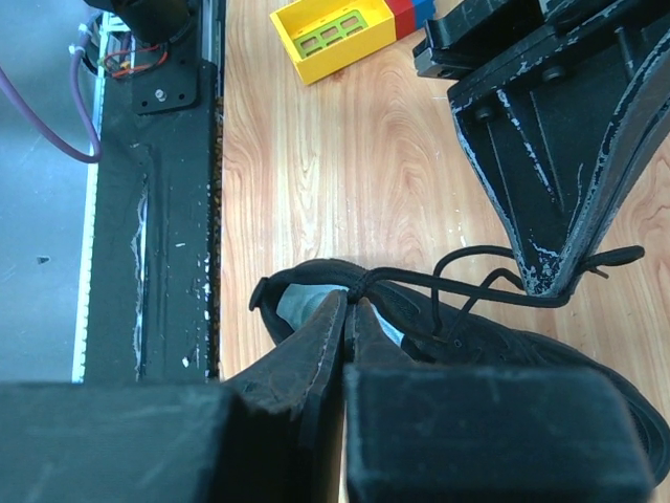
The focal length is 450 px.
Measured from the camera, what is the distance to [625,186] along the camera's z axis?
0.143 meters

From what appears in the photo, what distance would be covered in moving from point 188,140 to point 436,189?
24.3 cm

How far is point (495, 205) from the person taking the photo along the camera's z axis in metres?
0.170

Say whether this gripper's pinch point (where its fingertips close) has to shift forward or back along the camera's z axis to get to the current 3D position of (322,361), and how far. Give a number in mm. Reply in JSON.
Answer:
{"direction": "back", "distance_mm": 61}

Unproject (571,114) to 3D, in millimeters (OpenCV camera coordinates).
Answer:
(76, -44, 138)

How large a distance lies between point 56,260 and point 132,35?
24.5cm

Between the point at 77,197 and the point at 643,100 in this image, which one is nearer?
the point at 643,100

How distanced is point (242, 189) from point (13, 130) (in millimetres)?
278

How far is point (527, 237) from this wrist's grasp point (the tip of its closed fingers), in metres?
0.072

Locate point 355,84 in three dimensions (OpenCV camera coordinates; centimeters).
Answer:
(2.0, -15.6, 41.8)

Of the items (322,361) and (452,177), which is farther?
(452,177)

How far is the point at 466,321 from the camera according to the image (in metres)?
0.270

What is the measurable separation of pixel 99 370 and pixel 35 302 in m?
0.100

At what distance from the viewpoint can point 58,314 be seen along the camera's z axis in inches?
16.99

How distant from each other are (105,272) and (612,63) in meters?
0.428

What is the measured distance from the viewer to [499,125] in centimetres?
16.1

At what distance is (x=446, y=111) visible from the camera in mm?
391

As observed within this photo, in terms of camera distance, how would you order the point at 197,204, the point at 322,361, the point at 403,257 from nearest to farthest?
the point at 322,361
the point at 403,257
the point at 197,204

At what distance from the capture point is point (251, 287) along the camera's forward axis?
396mm

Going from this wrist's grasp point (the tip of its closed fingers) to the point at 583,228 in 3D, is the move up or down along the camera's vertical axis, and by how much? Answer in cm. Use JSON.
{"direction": "up", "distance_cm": 2.5}

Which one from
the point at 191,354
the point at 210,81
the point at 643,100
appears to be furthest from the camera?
the point at 210,81

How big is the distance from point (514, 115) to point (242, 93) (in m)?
0.348

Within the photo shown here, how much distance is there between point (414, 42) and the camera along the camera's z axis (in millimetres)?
414

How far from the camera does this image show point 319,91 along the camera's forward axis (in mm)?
425

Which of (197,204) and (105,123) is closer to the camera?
(197,204)

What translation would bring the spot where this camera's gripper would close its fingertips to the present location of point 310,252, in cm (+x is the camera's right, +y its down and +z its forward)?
(-2.5, -1.7, 24.1)

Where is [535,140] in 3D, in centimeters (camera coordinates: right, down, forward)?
(6.9, -3.8, 14.9)
